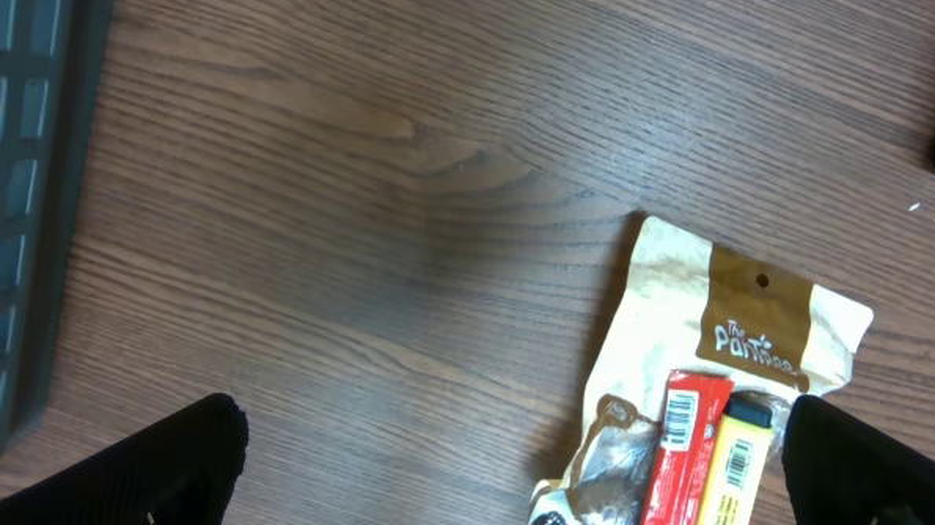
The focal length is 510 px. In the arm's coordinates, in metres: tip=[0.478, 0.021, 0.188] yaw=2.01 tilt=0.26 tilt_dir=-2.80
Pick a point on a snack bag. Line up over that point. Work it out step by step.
Snack bag: at (725, 318)
Spot straight below the gripper: (493, 237)
Gap right in the picture ~ 0.120 m
Gap up in the picture ~ -0.036 m
Picture right, in the arm's axes = (cos(yaw), sin(yaw)) = (cos(2.01), sin(2.01)) = (-0.425, 0.905)
Picture up, in the arm's axes = (-sin(yaw), cos(yaw)) = (-0.905, -0.425)
Move = gap right * picture right + gap up * picture up = 0.120 * (-0.425, 0.905) + (-0.036) * (-0.905, -0.425) = (-0.018, 0.124) m
Target = tip + move = (0.478, 0.021) + (-0.018, 0.124) = (0.460, 0.145) m
Length of the move = sqrt((-0.018)**2 + 0.124**2) = 0.125 m
Lined up to begin with (within 0.02 m)? 0.125 >= 0.02, so no
